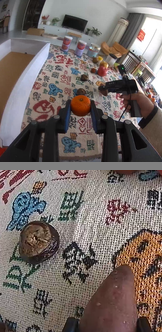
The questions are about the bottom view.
<question>Tell me how far into the scene the spot at pixel x=33, y=246 sits, measured from the camera.</question>
<answer>15.0 centimeters</answer>
<question>How much distance separates the camera from the spot at pixel x=161, y=278?</question>
<answer>12.1 centimeters</answer>
<question>How far apart are the spot at pixel x=121, y=244 and the spot at pixel x=68, y=257 in real space, point to point?</question>
<answer>4.7 centimeters</answer>
<question>camera to the spot at pixel x=159, y=208 distance pls</question>
<answer>14.2 centimeters</answer>
<question>Depth to the spot at pixel x=150, y=249, please.</question>
<answer>13.2 centimeters</answer>
